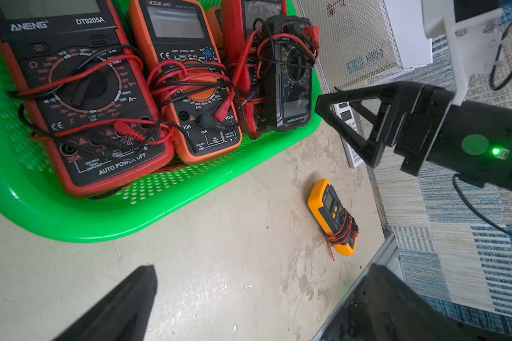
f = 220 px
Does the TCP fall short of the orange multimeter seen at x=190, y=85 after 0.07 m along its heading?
Yes
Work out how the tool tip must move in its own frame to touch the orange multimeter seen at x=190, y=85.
7.1 cm to the left, then 4.3 cm up, then 16.1 cm forward
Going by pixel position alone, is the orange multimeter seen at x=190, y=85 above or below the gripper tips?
Above
